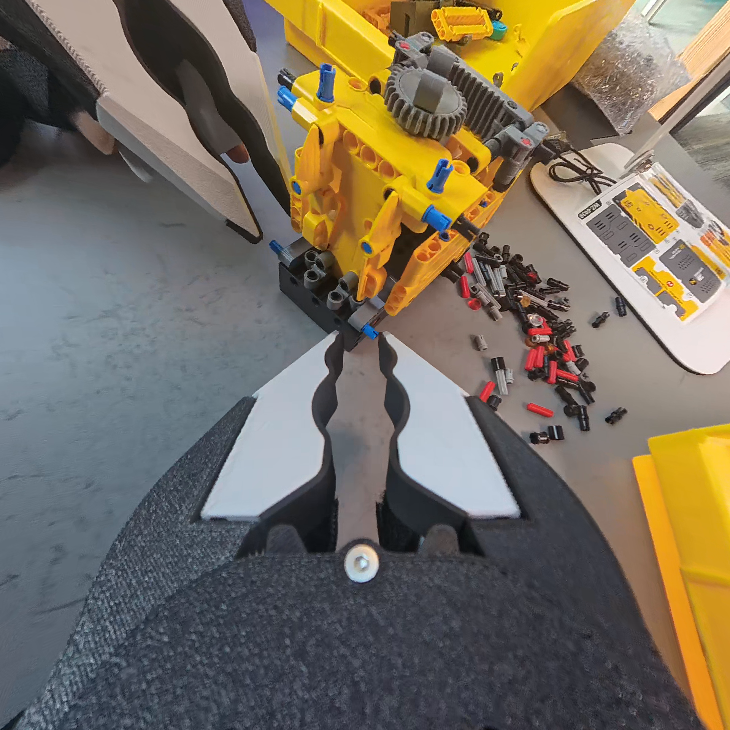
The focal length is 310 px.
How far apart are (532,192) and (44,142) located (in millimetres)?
350

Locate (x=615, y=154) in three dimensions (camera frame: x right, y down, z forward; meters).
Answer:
(0.260, -0.218, 0.318)

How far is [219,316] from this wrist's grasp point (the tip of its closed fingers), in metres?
0.083

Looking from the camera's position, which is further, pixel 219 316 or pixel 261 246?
pixel 261 246

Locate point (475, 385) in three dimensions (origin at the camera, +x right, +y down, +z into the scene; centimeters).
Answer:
(6.8, 1.3, 19.0)

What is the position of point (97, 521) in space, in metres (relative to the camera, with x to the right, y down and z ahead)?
(-0.110, 0.064, 0.126)

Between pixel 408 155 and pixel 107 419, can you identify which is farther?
pixel 107 419

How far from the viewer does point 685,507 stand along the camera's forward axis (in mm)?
150

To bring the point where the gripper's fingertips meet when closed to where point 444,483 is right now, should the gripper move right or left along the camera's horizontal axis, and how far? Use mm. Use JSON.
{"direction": "right", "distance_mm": 18}

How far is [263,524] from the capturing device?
62mm

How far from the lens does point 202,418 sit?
149 mm

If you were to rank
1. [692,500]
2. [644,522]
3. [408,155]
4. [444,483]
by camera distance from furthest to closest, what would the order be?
[644,522], [692,500], [408,155], [444,483]

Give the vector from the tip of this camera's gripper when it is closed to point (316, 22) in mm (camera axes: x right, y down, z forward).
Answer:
(-35, -230, 66)

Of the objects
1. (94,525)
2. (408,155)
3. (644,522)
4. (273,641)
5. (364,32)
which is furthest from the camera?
(364,32)

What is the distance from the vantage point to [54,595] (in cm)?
11.6

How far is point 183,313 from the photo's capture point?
0.164 metres

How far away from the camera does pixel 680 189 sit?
1.083ft

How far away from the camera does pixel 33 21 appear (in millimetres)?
92

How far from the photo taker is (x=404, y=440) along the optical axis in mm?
80

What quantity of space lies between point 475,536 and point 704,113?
3741 millimetres

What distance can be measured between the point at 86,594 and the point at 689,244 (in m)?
0.468

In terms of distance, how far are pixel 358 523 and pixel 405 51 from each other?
0.202 metres

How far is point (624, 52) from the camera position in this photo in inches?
12.80

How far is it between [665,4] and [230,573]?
16.144 ft

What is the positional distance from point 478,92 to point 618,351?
20.2 centimetres

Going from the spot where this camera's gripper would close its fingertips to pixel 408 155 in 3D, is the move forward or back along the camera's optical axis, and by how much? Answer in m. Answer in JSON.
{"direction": "back", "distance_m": 0.053}

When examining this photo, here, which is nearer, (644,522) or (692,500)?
(692,500)
